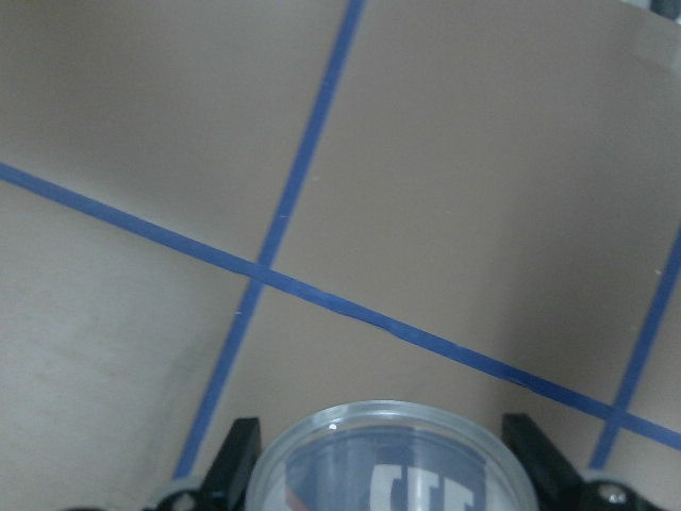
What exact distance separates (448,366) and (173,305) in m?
0.173

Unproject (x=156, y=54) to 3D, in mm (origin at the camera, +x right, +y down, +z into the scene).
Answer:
(-112, -123, 299)

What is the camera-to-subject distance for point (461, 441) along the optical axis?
0.174 meters

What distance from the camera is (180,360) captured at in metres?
0.303

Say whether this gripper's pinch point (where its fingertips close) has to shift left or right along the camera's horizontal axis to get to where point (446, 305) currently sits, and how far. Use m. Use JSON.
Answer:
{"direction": "right", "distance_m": 0.052}

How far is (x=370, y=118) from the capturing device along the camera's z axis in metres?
0.301

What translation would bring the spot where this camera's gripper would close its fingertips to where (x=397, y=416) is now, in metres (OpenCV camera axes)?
(0.008, -0.001, 0.016)

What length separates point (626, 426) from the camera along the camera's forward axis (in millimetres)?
305

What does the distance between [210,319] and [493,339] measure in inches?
6.86

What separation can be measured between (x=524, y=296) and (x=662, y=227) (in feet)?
0.312

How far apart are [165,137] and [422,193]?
0.160 m

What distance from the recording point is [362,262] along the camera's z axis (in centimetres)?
30.3

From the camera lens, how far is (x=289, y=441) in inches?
6.86

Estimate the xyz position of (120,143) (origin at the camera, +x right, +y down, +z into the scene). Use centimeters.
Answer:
(-13.5, -6.9, 30.0)

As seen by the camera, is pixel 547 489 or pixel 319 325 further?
pixel 319 325

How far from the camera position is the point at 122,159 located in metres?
0.301

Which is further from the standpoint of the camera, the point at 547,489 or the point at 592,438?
the point at 592,438

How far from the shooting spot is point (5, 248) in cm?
30.1

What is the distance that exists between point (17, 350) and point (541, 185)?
1.106ft

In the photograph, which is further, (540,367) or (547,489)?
(540,367)

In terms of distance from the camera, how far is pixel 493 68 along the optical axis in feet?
0.986

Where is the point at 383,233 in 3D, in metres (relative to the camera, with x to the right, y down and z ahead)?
(0.026, -0.014, 0.302)

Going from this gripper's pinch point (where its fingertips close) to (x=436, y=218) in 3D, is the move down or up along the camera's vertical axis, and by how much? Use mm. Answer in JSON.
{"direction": "up", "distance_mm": 81}

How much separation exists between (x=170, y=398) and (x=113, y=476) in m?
0.061

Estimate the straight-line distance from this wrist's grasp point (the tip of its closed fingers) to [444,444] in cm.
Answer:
2.8
